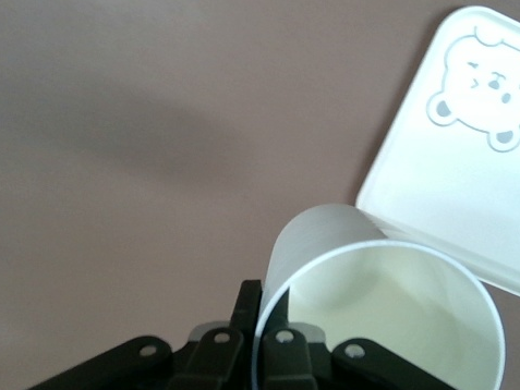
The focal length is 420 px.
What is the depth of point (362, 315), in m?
0.202
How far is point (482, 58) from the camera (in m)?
0.367
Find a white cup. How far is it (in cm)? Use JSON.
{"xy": [355, 281], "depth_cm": 20.6}
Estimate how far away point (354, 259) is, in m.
0.206
